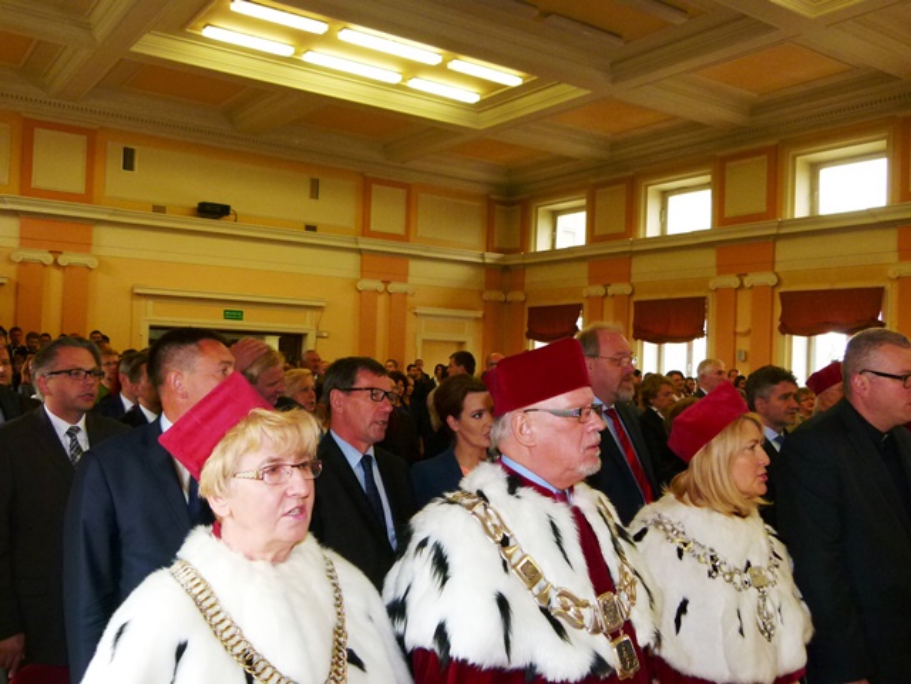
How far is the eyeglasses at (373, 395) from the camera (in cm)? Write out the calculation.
Opposite edges: (341, 388), (397, 399)
Real size ~ 15.8 cm
Size in the image = sqrt((397 - 341)**2 + (399 - 388)**2) = 57 px
Focal length ~ 840 px
Depth = focal length * real size / size in the image = 840 * 15.8 / 57 = 232.8 cm
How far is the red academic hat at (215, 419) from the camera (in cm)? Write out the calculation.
Opposite edges: (176, 460), (253, 387)
Real size ~ 18.3 cm
Size in the image = sqrt((253 - 176)**2 + (460 - 387)**2) = 106 px
Depth = focal length * real size / size in the image = 840 * 18.3 / 106 = 145.0 cm
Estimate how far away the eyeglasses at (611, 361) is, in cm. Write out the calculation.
Opposite edges: (589, 360), (634, 358)
Real size ~ 13.4 cm
Size in the image = sqrt((634 - 589)**2 + (360 - 358)**2) = 45 px
Depth = focal length * real size / size in the image = 840 * 13.4 / 45 = 250.1 cm
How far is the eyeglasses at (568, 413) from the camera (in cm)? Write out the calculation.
Opposite edges: (524, 412), (602, 409)
Real size ~ 15.0 cm
Size in the image = sqrt((602 - 524)**2 + (412 - 409)**2) = 78 px
Depth = focal length * real size / size in the image = 840 * 15.0 / 78 = 161.5 cm
